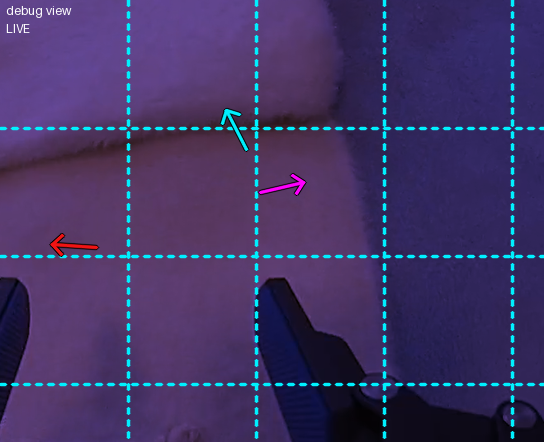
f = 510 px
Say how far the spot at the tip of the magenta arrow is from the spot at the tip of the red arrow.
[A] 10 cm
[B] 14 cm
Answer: A
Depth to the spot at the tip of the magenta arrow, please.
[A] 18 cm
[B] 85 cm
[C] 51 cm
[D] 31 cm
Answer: A
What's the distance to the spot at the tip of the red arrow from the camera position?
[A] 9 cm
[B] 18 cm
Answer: B
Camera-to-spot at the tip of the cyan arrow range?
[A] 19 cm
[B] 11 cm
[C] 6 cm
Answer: A
